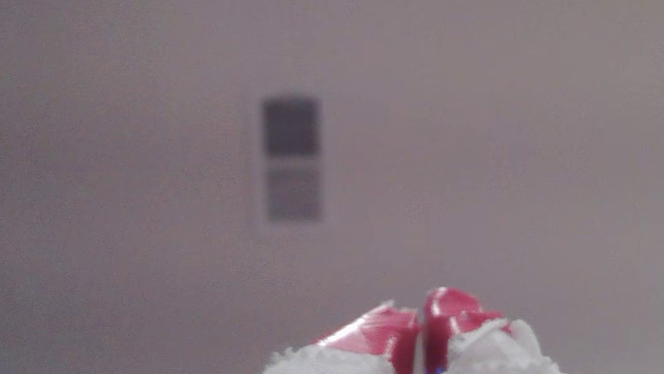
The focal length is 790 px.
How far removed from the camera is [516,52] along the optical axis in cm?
90.4

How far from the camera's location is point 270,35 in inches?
35.91

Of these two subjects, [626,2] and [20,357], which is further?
[20,357]

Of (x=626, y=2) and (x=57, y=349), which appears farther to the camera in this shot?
(x=57, y=349)

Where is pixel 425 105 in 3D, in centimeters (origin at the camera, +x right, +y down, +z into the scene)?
(11.0, -9.6, 92.6)

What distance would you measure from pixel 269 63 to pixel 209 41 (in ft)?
0.26

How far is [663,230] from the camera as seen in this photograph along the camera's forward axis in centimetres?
95.3

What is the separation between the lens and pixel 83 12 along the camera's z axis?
91.3 centimetres

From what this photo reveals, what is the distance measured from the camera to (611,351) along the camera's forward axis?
1.00m

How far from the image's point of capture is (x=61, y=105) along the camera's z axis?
94.5 centimetres

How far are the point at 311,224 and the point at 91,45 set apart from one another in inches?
13.91

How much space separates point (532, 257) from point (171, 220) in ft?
1.50

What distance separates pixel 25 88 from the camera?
941mm

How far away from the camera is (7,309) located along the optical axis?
1.03 metres

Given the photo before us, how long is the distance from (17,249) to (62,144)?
0.561 ft

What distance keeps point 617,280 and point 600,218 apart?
0.305 ft

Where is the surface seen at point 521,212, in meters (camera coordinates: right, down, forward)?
(0.233, 0.033, 0.955)

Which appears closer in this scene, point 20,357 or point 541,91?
point 541,91

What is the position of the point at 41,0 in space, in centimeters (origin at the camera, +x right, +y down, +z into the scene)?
(-36.9, -23.2, 91.0)

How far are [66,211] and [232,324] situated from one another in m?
0.26

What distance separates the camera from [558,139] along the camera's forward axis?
92.8 centimetres
